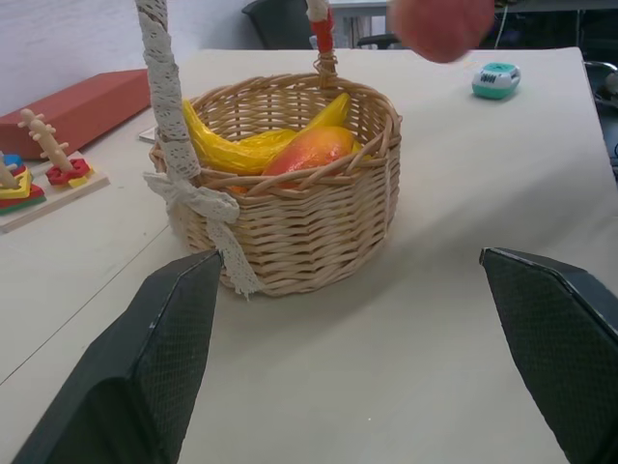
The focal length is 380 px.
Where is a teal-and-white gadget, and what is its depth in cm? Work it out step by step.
Location: (495, 79)
Opposite edges: (472, 81), (519, 81)
Apparent span = 519 - 472 = 47 px
True span ≈ 6.0 cm
Distance from the camera = focal length × true span / apparent span = 380 × 6.0 / 47 = 48.5 cm
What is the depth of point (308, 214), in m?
0.230
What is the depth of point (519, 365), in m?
0.087
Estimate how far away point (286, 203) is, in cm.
22.2
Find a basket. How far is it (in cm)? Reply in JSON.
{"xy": [291, 193], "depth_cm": 21.7}
